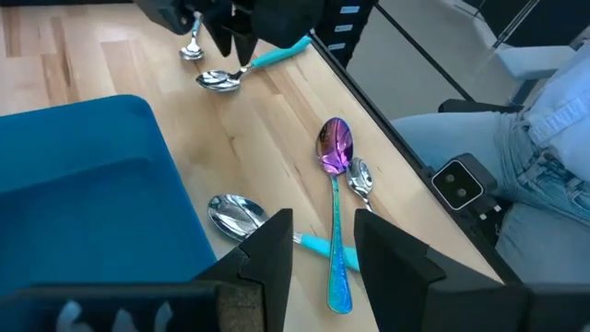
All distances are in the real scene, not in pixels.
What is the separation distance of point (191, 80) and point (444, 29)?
2.772 metres

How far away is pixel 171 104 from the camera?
323 mm

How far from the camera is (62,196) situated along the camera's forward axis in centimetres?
24.1

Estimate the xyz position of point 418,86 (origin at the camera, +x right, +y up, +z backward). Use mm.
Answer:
(785, 534, -1923)

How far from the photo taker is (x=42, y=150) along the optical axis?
0.741 feet

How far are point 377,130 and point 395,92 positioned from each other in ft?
5.204

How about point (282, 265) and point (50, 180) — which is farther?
point (50, 180)

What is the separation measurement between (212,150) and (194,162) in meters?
0.023

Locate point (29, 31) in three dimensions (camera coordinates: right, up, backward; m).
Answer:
(-0.303, 0.155, -0.335)

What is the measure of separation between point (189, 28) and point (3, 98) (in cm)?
20.2

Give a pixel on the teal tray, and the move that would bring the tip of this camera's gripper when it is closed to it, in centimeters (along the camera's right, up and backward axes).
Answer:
(83, 175), offset (-19.5, 1.3, -14.6)

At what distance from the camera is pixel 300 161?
318 mm

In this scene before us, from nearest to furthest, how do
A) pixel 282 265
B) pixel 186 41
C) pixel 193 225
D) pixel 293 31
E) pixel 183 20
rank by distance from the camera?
1. pixel 282 265
2. pixel 193 225
3. pixel 183 20
4. pixel 293 31
5. pixel 186 41

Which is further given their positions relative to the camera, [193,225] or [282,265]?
[193,225]

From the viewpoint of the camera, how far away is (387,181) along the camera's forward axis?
0.330 metres

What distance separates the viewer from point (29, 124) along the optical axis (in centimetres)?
20.7

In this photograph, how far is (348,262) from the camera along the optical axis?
0.258 metres

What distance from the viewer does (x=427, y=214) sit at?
0.316 metres
